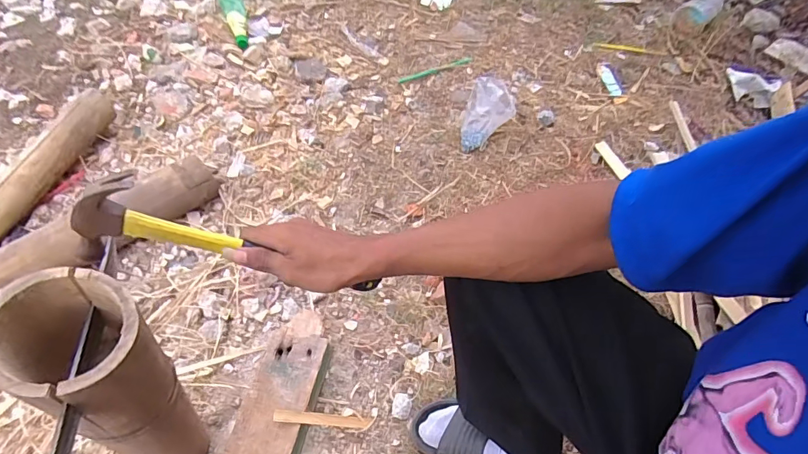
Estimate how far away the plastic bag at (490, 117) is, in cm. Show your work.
Opposite edges: (495, 78), (468, 153)
Physical size ≈ 19.0 cm
Apparent size = √((495 − 468)² + (153 − 78)²) = 80 px
Focal length ≈ 450 px
Depth = focal length × physical size ÷ apparent size = 450 × 19.0 ÷ 80 = 106.9 cm
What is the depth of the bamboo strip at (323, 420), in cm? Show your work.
Opposite edges: (273, 415), (371, 424)
Physical size ≈ 16.7 cm
Apparent size = √((371 − 273)² + (424 − 415)²) = 98 px
Depth = focal length × physical size ÷ apparent size = 450 × 16.7 ÷ 98 = 76.7 cm
